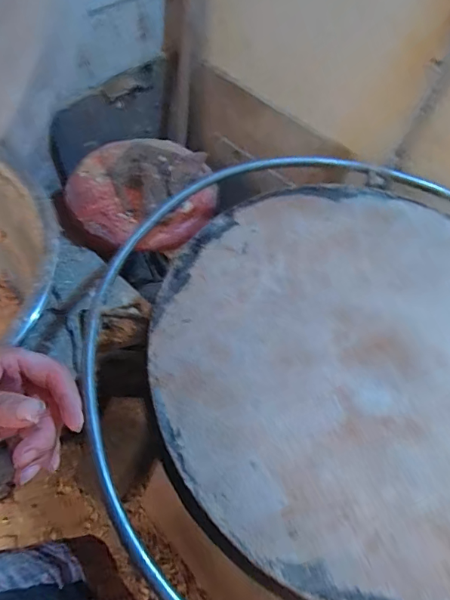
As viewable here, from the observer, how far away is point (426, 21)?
2.775 ft

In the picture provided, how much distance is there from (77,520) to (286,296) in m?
1.015

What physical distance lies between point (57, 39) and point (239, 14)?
1.587 ft

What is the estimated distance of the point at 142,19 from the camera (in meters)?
1.096

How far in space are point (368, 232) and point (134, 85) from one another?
0.798 m

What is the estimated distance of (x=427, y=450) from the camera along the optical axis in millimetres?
543

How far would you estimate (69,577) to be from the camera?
1.842ft

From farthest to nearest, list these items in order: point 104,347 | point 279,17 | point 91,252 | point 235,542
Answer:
point 279,17, point 91,252, point 104,347, point 235,542

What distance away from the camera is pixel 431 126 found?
0.845 metres

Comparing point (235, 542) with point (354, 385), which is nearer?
point (235, 542)

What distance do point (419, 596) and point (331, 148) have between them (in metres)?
0.953

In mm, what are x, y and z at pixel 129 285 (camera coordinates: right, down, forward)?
(-143, -22, 640)

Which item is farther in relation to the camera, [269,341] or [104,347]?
[104,347]

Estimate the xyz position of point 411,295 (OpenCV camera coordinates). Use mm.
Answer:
(282, -6, 648)

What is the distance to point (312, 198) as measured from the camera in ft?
2.527

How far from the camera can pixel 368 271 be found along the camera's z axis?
66.8cm

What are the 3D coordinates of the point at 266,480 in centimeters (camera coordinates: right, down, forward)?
(5.0, 21.3, 50.8)

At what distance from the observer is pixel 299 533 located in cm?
48.0

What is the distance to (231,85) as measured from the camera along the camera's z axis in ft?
3.951

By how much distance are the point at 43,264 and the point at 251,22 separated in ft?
3.055

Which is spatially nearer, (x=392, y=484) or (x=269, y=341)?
(x=392, y=484)

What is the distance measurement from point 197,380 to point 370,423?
0.759 feet

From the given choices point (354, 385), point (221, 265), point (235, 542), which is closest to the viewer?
point (235, 542)
